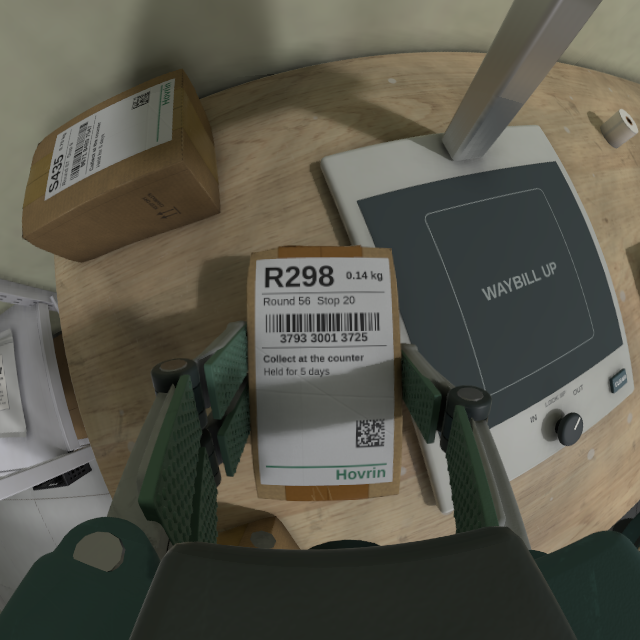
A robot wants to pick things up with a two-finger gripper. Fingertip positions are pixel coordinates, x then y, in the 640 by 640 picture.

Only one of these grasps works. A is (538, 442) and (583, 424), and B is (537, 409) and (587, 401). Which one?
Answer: A

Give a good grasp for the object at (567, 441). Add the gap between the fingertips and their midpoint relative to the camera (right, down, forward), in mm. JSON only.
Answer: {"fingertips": [[553, 453], [570, 399]], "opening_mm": 54, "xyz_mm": [229, 101, 224]}

